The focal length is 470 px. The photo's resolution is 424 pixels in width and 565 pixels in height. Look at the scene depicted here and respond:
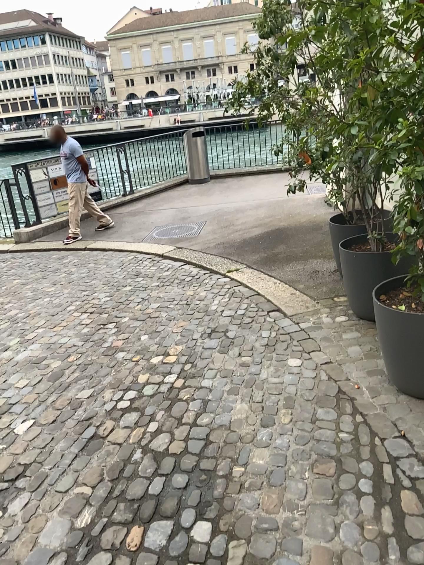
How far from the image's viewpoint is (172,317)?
385 cm

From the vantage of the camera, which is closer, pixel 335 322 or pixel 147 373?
pixel 147 373

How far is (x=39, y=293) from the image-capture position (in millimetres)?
4766

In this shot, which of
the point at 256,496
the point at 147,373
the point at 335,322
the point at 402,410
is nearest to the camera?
the point at 256,496

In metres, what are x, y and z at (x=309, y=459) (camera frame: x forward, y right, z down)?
(2.12, 0.45, 0.83)

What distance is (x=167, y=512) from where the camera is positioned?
1.92 metres

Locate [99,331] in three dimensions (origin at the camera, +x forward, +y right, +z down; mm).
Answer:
(3746, -894, 439)

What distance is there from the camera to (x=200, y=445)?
2.29 m

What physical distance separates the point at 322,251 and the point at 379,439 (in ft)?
9.56

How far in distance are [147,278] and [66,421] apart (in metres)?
2.46

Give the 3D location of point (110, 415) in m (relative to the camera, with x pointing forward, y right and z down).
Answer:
(2.61, -0.56, 0.77)

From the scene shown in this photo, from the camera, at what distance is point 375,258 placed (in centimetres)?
314

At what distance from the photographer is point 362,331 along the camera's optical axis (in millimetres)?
3248

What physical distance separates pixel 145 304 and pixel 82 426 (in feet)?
5.73

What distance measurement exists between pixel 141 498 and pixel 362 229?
106 inches

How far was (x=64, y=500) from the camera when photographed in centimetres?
204

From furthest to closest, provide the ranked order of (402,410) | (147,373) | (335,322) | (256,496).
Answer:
(335,322)
(147,373)
(402,410)
(256,496)

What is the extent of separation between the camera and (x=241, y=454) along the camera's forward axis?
7.21ft

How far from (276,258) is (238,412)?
270 centimetres

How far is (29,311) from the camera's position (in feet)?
14.2

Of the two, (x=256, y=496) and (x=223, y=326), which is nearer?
(x=256, y=496)

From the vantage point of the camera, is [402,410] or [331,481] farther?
[402,410]

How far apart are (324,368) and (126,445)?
126 centimetres
